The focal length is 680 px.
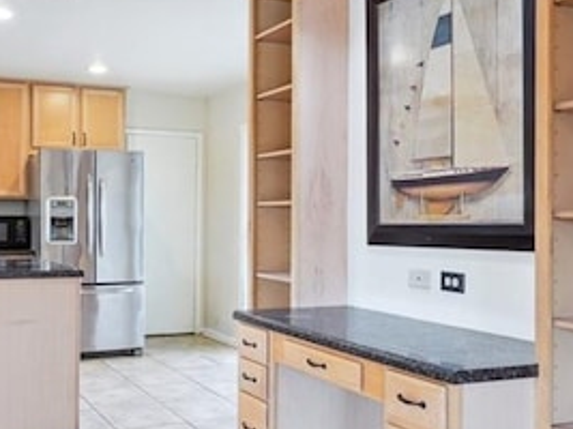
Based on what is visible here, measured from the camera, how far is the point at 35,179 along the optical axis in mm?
5395

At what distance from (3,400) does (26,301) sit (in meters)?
0.52

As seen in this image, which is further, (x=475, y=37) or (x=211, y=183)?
(x=211, y=183)

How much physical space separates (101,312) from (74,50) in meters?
2.16

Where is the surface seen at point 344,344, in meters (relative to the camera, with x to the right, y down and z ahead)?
(0.19, 0.46, 2.50)

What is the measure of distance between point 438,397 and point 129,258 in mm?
3971

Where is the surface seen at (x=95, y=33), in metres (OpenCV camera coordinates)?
(-1.28, -1.22, 4.41)

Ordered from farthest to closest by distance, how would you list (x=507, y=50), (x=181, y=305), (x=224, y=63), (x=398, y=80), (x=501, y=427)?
(x=181, y=305) > (x=224, y=63) > (x=398, y=80) > (x=507, y=50) > (x=501, y=427)

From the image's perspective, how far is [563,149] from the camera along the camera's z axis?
2254 millimetres

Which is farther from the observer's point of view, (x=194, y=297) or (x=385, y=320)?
(x=194, y=297)

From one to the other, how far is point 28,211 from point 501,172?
4340 mm

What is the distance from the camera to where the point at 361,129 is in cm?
337

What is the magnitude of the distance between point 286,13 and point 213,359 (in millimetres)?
3076

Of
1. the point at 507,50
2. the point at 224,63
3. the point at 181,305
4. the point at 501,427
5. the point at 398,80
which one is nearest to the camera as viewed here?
the point at 501,427

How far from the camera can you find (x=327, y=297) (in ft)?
11.2

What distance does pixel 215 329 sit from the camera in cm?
667

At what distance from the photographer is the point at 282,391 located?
296cm

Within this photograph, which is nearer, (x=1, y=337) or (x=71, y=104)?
(x=1, y=337)

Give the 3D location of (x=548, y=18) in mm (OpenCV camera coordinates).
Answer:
(752, -585, 2236)

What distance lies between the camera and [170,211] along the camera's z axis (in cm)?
668

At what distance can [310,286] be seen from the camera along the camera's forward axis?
336cm

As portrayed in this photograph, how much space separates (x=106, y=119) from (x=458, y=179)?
4033 millimetres

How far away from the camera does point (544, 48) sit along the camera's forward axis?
7.35 ft
